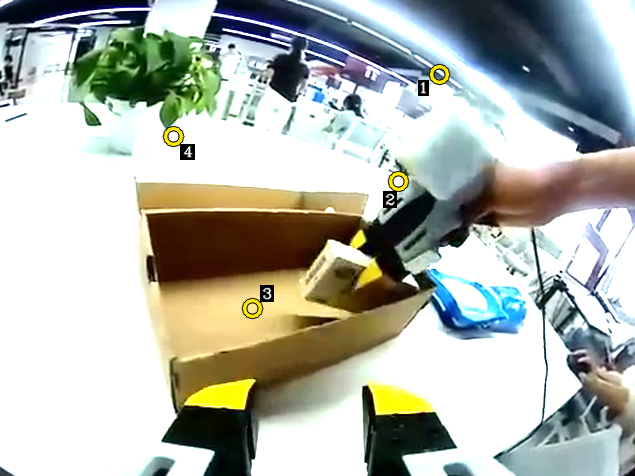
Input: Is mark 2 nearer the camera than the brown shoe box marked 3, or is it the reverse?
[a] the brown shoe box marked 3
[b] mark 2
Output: a
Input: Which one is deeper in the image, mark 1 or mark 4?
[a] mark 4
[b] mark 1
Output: b
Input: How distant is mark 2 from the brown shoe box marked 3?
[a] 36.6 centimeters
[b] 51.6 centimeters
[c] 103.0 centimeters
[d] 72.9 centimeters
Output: c
